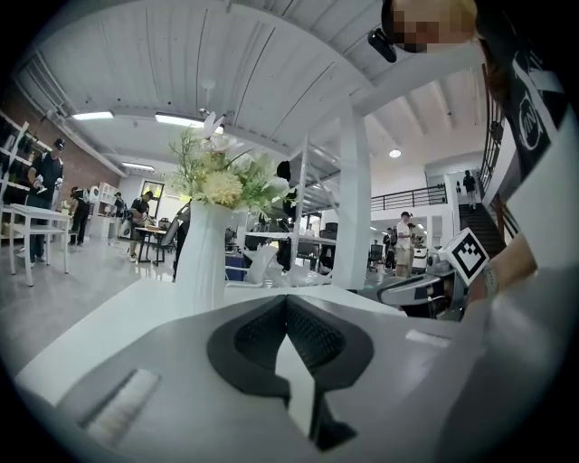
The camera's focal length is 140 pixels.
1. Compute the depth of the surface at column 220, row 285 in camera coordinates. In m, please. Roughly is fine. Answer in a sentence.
The surface at column 220, row 285 is at a depth of 0.22 meters.
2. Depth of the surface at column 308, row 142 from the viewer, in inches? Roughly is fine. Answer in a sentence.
The estimated depth of the surface at column 308, row 142 from the camera is 48 inches.
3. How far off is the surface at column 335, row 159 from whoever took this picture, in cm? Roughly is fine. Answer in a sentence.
Relative to the camera, the surface at column 335, row 159 sits at a depth of 140 centimeters.
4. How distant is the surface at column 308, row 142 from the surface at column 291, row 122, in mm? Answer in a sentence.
In the real scene, the surface at column 291, row 122 and the surface at column 308, row 142 are separated by 1369 millimeters, point to point.
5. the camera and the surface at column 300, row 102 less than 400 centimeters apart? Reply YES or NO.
YES
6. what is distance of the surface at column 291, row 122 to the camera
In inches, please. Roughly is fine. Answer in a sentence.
Relative to the camera, the surface at column 291, row 122 sits at a depth of 82 inches.
